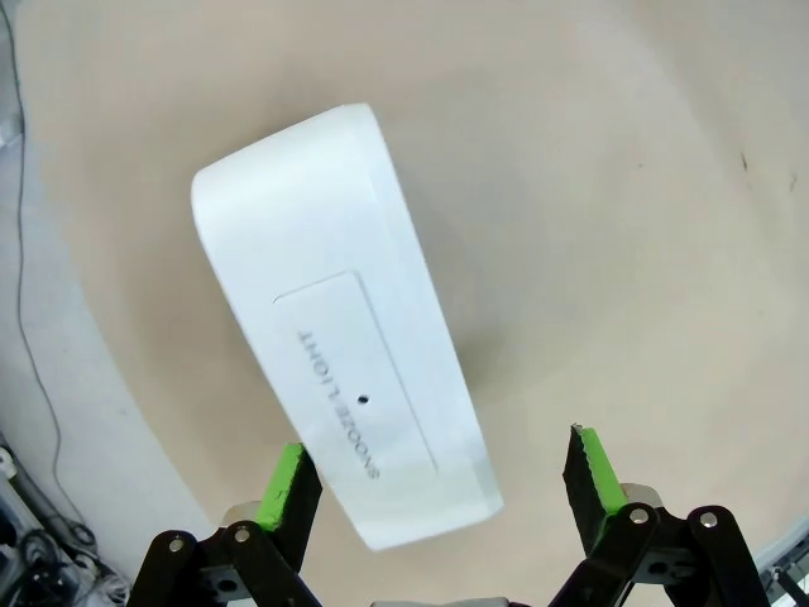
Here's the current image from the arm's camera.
> The box — how wide is it in reality?
Roughly 4.6 centimetres.
